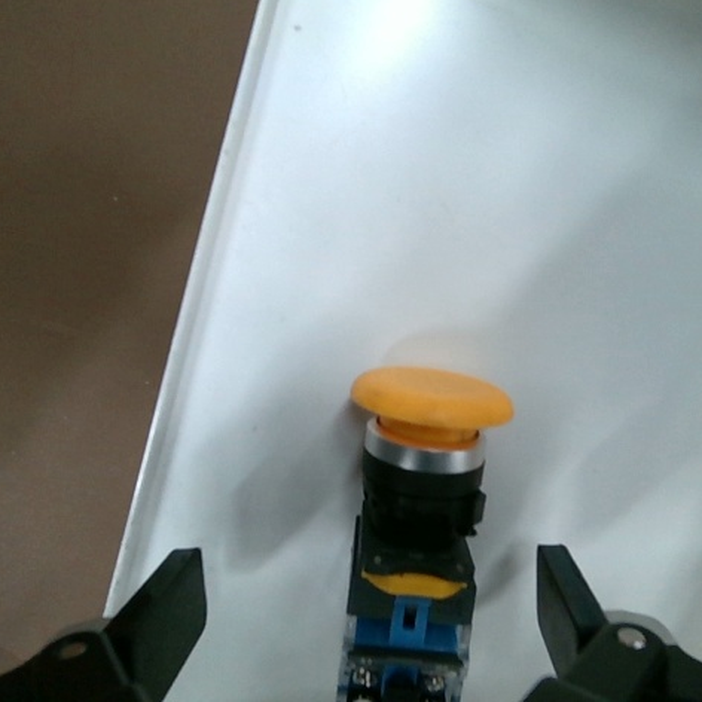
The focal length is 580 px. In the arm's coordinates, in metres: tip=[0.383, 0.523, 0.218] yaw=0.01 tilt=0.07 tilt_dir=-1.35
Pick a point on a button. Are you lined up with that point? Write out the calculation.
Button: at (426, 501)
Going straight down, the gripper lands at: (370, 556)
Error right in the image ≈ 0.017 m
Error up in the image ≈ 0.015 m
Image right, in the arm's axes = (cos(yaw), sin(yaw)) = (cos(0.01), sin(0.01)) = (1.000, 0.010)
Image up, in the arm's axes = (-sin(yaw), cos(yaw)) = (-0.010, 1.000)
Move = error right × image right + error up × image up = 0.017 × (1.000, 0.010) + 0.015 × (-0.010, 1.000) = (0.017, 0.015) m
Target = tip + move = (0.383, 0.523) + (0.017, 0.015) = (0.400, 0.538) m
Distance to move = √(0.017² + 0.015²) = 0.023 m
Lined up (within 0.02 m)? 0.023 ≥ 0.02, so no
